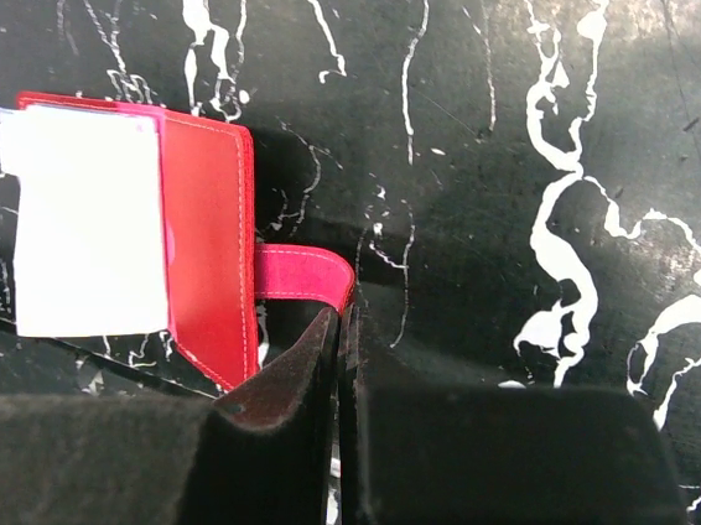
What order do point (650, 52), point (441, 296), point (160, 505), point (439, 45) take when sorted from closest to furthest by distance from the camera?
point (160, 505)
point (650, 52)
point (439, 45)
point (441, 296)

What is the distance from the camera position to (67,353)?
291 mm

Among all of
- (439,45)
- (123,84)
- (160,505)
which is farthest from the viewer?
(123,84)

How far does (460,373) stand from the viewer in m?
0.18

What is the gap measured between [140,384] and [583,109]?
25.1 cm

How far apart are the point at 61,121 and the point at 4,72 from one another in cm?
9.8

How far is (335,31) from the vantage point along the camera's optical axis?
16.7cm

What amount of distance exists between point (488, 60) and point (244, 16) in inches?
3.60

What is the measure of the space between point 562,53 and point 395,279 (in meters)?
0.09

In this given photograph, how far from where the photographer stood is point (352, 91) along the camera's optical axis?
171mm

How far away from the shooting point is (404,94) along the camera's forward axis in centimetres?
16.4

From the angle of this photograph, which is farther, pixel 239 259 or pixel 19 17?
pixel 19 17

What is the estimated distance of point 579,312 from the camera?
0.16 metres

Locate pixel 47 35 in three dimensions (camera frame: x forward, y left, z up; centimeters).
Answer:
(22.1, 13.5, 10.2)

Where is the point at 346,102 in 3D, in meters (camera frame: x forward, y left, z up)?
(0.173, 0.001, 0.057)

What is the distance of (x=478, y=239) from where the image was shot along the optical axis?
16.7 centimetres

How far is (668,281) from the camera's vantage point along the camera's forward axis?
14.6 centimetres

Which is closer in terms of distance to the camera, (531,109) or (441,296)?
(531,109)

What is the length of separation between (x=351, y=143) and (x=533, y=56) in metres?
0.07

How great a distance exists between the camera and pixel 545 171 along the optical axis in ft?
0.50

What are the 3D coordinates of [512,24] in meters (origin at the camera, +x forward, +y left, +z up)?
(0.144, -0.049, 0.072)

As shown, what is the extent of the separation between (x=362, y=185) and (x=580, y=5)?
8.8cm
